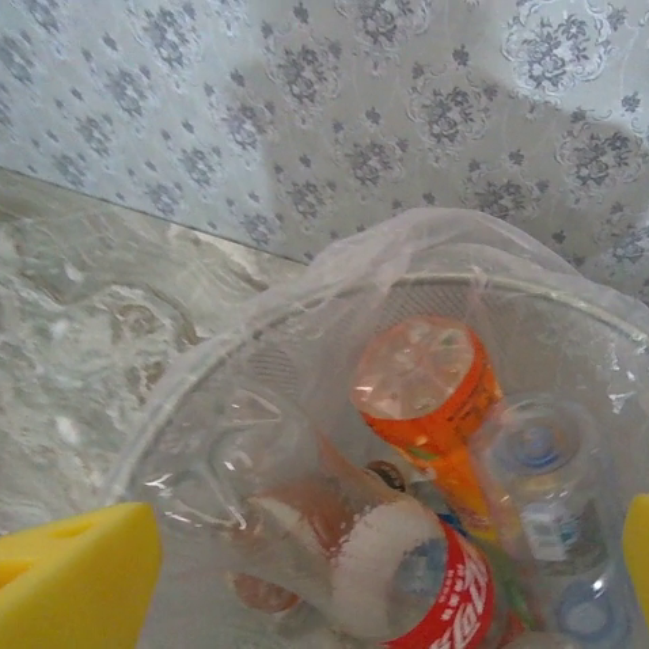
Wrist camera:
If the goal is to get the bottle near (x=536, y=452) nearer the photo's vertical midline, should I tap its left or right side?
right
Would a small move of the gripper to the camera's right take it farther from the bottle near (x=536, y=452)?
no
